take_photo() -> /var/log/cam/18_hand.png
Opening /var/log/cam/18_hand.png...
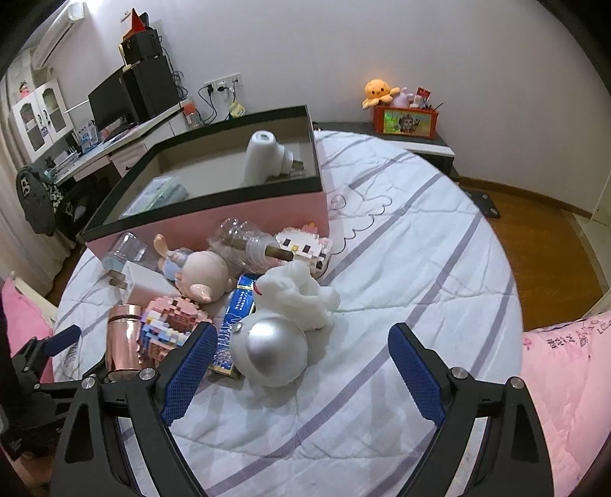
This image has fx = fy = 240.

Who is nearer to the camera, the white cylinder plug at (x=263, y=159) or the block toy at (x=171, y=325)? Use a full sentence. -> Between the white cylinder plug at (x=263, y=159) and the block toy at (x=171, y=325), the one that comes first in depth is the block toy.
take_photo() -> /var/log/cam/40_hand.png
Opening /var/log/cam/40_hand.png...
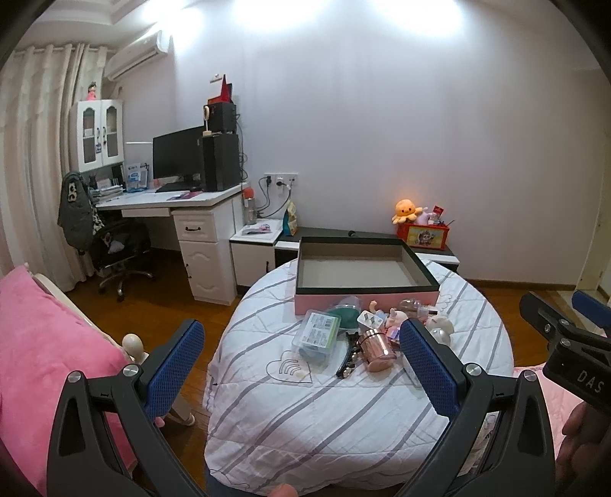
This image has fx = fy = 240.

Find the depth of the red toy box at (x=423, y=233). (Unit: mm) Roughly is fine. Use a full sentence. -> The distance between the lens and the red toy box at (x=423, y=233) is 1357mm.
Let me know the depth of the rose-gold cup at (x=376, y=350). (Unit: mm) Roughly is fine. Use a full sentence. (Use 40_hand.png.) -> From where the picture was taken, the rose-gold cup at (x=376, y=350) is about 299mm away.
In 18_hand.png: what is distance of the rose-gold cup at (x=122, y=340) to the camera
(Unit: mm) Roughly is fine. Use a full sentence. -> The rose-gold cup at (x=122, y=340) has a depth from the camera of 122mm.
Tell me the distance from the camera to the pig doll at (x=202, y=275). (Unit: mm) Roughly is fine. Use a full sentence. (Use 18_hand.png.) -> Measured from the camera, the pig doll at (x=202, y=275) is 159mm away.
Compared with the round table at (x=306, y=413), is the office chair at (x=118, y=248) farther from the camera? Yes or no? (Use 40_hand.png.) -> yes
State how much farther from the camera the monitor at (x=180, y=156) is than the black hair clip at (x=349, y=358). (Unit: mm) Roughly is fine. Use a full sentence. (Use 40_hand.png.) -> The front-to-back separation from the black hair clip at (x=349, y=358) back to the monitor at (x=180, y=156) is 1187mm.
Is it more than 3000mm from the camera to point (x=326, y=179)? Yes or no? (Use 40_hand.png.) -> no
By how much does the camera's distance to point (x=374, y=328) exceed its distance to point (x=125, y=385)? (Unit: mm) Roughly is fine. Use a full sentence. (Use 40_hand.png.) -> The extra depth of point (x=374, y=328) over point (x=125, y=385) is 282mm.
